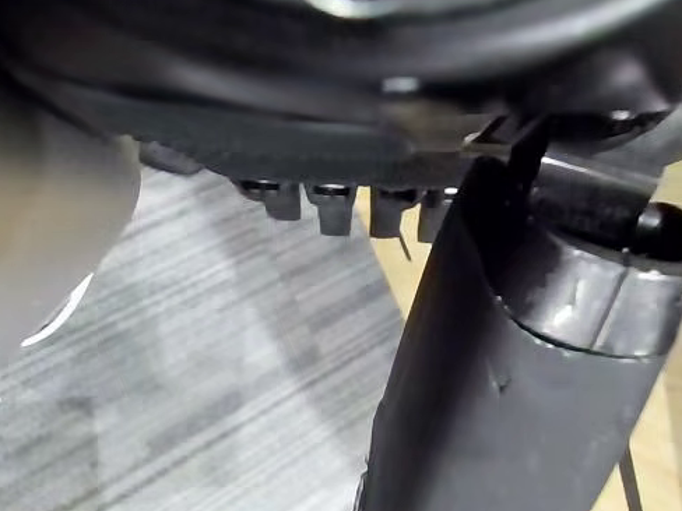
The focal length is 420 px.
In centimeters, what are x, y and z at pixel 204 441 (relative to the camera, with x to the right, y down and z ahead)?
(-24.6, 33.7, 74.5)

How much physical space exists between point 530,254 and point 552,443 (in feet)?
0.082

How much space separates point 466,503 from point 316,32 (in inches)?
2.38

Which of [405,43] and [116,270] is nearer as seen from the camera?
[405,43]

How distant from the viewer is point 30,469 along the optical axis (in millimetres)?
680

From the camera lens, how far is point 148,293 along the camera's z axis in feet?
2.398

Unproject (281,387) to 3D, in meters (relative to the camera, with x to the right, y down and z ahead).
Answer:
(-0.113, 0.250, 0.778)

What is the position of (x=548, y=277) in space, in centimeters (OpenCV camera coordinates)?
(2.3, 0.2, 4.4)

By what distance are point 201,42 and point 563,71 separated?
0.035 m

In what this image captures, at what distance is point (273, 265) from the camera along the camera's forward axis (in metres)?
0.778

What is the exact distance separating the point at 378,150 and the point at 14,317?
8.1cm

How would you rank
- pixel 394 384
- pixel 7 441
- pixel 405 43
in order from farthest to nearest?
pixel 7 441 > pixel 394 384 > pixel 405 43

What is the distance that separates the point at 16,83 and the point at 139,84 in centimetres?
2.5

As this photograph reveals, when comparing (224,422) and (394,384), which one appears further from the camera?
(224,422)

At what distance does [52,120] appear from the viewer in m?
0.075

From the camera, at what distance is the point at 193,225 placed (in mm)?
751

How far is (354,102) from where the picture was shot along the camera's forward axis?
1.88 inches

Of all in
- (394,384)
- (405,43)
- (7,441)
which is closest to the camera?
(405,43)

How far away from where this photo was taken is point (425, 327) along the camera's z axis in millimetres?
59

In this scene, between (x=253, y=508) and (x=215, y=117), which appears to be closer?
(x=215, y=117)

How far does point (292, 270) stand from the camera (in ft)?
2.578

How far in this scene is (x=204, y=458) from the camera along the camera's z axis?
74.4 cm
